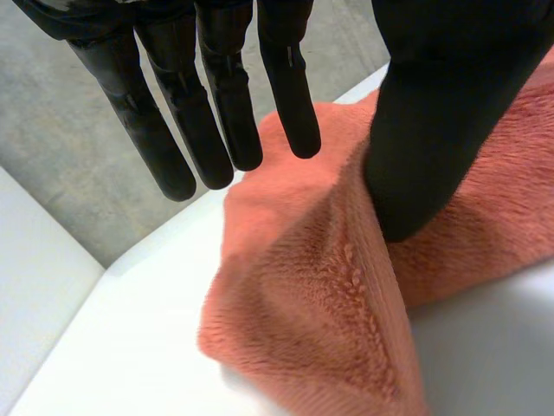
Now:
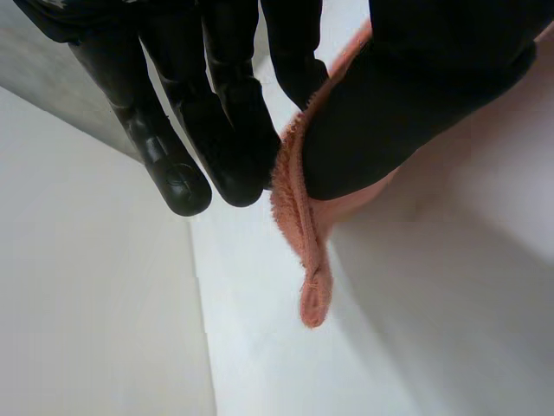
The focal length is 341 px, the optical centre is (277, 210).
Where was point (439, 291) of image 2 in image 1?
out of view
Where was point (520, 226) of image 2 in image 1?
out of view
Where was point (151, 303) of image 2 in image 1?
out of view
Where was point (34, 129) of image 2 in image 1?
out of view
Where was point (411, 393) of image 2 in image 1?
out of view
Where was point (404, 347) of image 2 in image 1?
out of view
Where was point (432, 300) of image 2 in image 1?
out of view
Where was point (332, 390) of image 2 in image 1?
out of view
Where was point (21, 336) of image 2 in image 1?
out of view
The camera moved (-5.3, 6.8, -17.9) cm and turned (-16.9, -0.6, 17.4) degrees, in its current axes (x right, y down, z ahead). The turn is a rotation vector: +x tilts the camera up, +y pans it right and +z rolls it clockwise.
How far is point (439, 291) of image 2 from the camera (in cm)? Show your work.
Match in image 1: out of view, so can't triangulate
Estimated depth ≈ 22.8 cm
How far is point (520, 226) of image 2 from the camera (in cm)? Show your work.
Match in image 1: out of view, so can't triangulate
Estimated depth ≈ 20.3 cm
